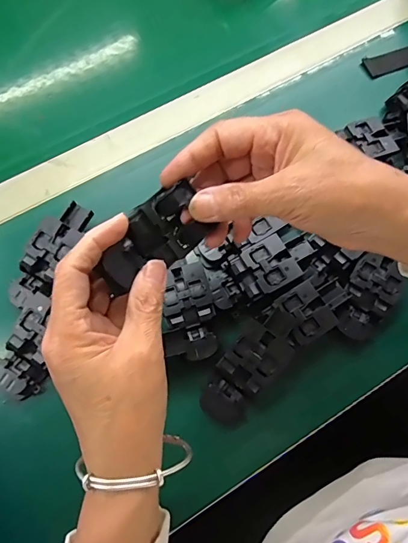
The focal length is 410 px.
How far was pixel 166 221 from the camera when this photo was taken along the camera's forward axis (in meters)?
0.263

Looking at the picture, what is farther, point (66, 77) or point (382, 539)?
point (66, 77)

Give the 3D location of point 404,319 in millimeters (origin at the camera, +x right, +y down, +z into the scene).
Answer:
(165, 40, 340)

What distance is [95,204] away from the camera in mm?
417

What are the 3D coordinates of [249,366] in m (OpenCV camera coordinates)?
(0.036, 0.074, 0.322)

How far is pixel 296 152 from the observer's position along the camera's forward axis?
23.0cm

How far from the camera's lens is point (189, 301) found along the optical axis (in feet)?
1.116

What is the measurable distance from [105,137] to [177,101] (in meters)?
0.088

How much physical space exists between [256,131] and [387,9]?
375 millimetres

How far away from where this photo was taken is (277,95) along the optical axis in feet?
1.432

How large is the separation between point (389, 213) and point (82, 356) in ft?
0.585

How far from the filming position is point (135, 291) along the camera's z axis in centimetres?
24.2

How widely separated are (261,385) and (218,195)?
0.159 m

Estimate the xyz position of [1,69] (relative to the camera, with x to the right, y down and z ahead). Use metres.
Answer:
(-0.532, -0.532, 1.082)

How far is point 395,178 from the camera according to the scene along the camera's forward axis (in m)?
0.220

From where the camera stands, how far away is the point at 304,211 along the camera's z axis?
8.74 inches

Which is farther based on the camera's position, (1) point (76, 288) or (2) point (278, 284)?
(2) point (278, 284)

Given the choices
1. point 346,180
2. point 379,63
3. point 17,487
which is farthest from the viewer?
point 379,63

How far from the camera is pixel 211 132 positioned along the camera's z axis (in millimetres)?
244

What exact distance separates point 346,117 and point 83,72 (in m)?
0.290

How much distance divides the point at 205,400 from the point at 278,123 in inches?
8.51

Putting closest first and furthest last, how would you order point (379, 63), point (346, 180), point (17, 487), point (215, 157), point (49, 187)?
point (346, 180), point (215, 157), point (17, 487), point (49, 187), point (379, 63)

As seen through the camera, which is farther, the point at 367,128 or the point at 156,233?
the point at 367,128
